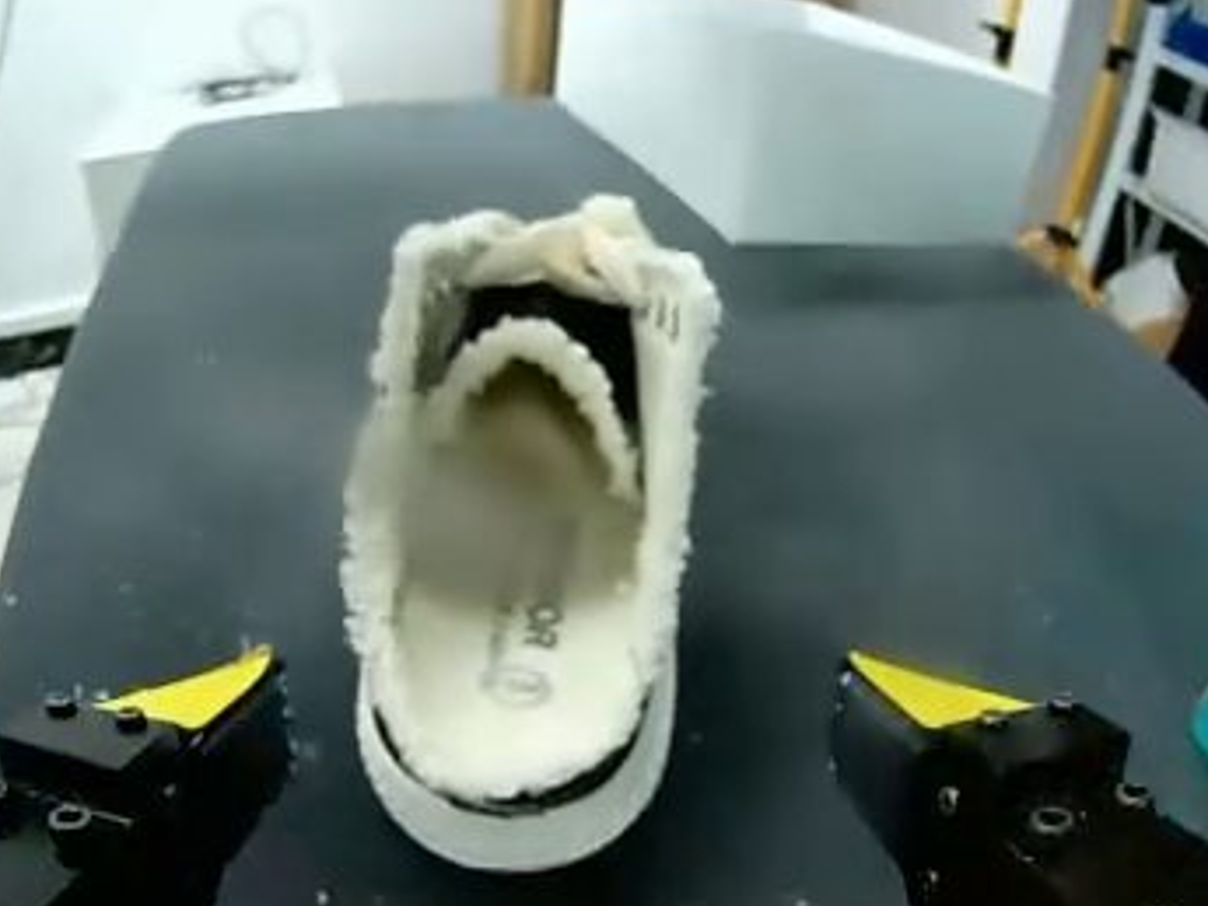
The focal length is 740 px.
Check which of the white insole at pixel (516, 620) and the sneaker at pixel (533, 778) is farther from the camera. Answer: the white insole
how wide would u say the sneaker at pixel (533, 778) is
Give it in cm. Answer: 7.7 centimeters
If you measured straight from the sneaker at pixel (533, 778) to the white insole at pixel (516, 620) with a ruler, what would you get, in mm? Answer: 56 millimeters
